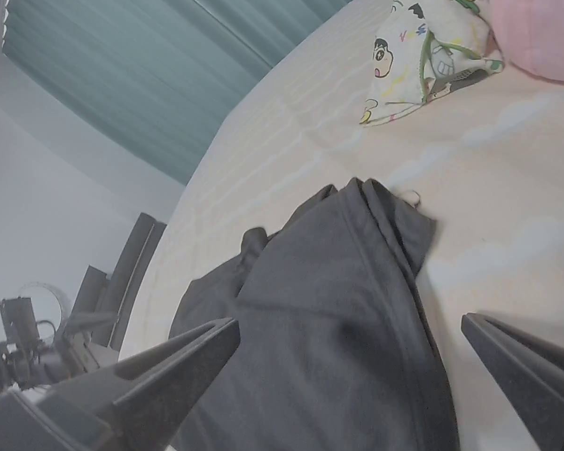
[request] closest to cam between the spot at pixel <246, 244> and the spot at pixel <510, 90>?
[reply] the spot at pixel <510, 90>
[request] Of the spot at pixel <499, 272> and the spot at pixel <159, 76>, which has the smaller depth?
[reply] the spot at pixel <499, 272>
[request] quick q: the spot at pixel <212, 61> under 30 inches from the cam?
[reply] no
[request] Using depth, how far is the spot at pixel <510, 90> from the spot at pixel <562, 157>? Measure in inches.
[reply] about 2.7 inches
[request] From where this photo was taken, how far away is the spot at pixel <562, 157>? Measure in inches.
[reply] about 2.6 inches
